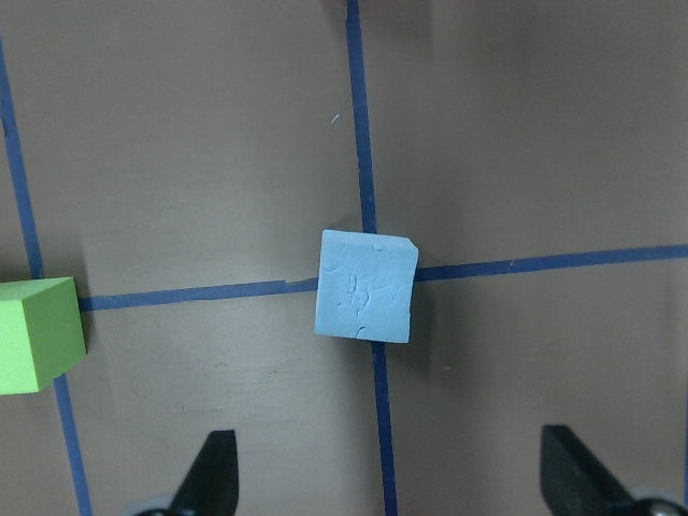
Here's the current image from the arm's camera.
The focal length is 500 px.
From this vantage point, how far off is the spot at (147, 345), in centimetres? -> approx. 38.1 centimetres
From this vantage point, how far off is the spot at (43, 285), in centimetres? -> approx. 35.0 centimetres
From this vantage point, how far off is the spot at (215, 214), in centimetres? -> approx. 36.3 centimetres
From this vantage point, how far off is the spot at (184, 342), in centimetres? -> approx. 38.0 centimetres
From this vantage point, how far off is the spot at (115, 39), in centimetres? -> approx. 34.0 centimetres
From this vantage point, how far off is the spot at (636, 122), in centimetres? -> approx. 34.9 centimetres
